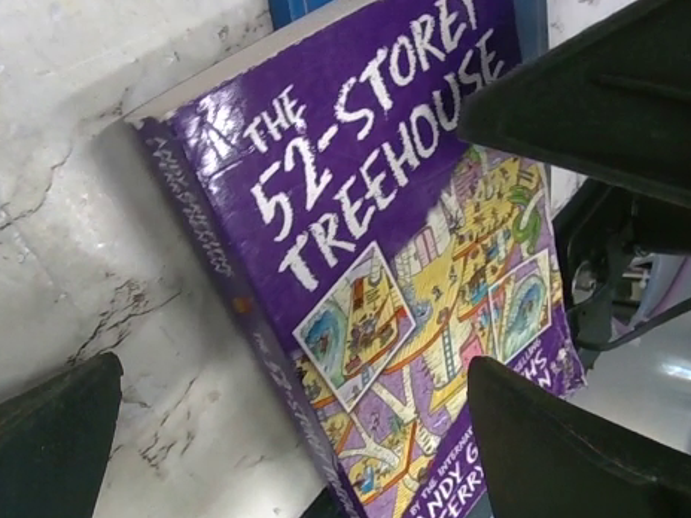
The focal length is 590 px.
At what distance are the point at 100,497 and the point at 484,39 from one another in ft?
0.60

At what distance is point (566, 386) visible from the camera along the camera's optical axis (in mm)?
284

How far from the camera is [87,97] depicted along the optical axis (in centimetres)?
14.0

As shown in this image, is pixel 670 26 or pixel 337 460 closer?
pixel 670 26

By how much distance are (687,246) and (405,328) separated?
25.1 cm

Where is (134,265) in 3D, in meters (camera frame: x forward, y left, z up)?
(0.154, 0.056, -0.002)

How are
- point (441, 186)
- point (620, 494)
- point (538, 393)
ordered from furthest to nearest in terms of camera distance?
point (441, 186) > point (538, 393) > point (620, 494)

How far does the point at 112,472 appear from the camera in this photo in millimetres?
157

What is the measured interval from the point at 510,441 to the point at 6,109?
129 mm

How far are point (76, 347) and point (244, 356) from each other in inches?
2.17

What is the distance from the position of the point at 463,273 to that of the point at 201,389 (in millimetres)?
100

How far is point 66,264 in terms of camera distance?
141 millimetres

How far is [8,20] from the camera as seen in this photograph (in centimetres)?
12.6

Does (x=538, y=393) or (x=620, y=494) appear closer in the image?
(x=620, y=494)

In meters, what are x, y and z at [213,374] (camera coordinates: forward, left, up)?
(0.177, 0.041, -0.036)

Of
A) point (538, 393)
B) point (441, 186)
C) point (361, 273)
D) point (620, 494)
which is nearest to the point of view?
point (620, 494)

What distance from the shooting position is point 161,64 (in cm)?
15.3

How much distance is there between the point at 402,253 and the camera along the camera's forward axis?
185 millimetres

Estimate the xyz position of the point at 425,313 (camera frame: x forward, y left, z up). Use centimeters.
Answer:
(19.9, -2.7, -1.9)

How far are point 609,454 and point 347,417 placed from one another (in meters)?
0.11

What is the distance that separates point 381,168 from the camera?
172 mm

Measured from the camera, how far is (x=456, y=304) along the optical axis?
211 millimetres

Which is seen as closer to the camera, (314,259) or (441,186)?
(314,259)
